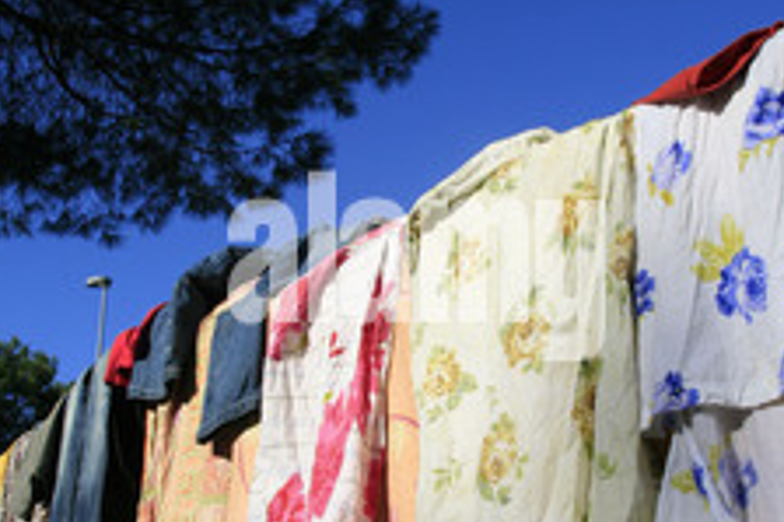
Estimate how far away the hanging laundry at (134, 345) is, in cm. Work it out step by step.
Opposite edges: (155, 305), (116, 388)
Actual span ~ 25.1 cm
Span in the image = sqrt((155 - 116)**2 + (388 - 305)**2) = 92 px
Focal length ~ 1070 px
Depth = focal length * actual span / span in the image = 1070 * 25.1 / 92 = 291.9 cm
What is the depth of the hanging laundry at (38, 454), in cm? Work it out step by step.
Opposite edges: (69, 389), (24, 520)
Actual span ~ 42.1 cm
Span in the image = sqrt((69 - 24)**2 + (520 - 389)**2) = 139 px
Depth = focal length * actual span / span in the image = 1070 * 42.1 / 139 = 324.1 cm
